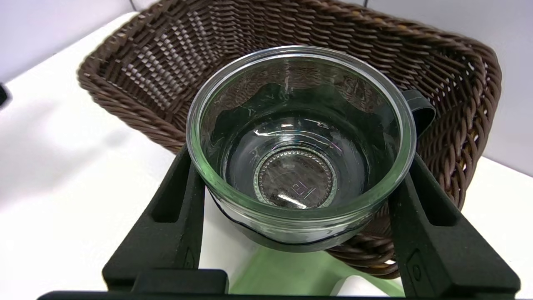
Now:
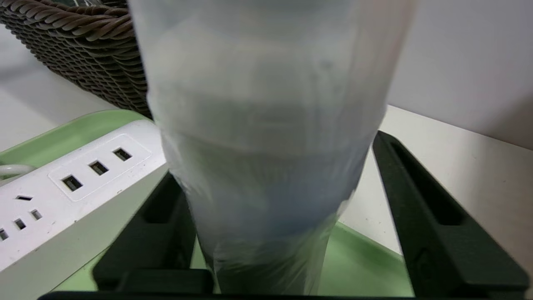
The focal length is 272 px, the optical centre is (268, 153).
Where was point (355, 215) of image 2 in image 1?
out of view
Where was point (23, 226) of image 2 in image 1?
out of view
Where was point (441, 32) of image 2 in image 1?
out of view
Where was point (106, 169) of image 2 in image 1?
out of view
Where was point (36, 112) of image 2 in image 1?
hidden
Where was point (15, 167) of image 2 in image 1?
out of view
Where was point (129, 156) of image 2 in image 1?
out of view
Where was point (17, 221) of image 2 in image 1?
out of view
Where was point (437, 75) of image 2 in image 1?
out of view
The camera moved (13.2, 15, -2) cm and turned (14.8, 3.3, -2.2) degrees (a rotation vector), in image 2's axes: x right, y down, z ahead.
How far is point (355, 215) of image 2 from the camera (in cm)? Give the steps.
Match in image 1: out of view, so can't triangulate
Depth by eye ~ 17.5 cm
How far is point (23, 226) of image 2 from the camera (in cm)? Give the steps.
Match in image 1: out of view, so can't triangulate
Depth by eye ~ 12.2 cm
